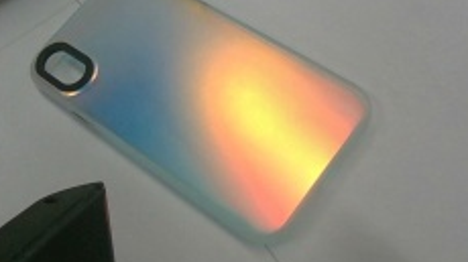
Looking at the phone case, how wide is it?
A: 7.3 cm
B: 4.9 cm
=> A
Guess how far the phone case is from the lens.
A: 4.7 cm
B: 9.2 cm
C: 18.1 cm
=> C
